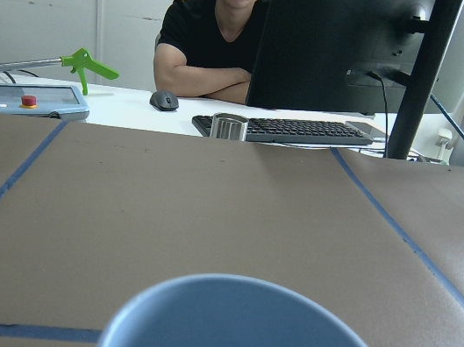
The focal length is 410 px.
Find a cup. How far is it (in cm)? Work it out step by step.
Pixel: (227, 125)
Edge pixels: (211, 124), (246, 128)
Apparent size = √((246 − 211)² + (128 − 124)²) = 35 px
Physical size ≈ 5.6 cm
Distance = focal length × physical size ÷ apparent size = 410 × 5.6 ÷ 35 = 65.6 cm
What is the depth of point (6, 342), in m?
0.233
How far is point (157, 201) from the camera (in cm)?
40.9
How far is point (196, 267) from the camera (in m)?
0.319
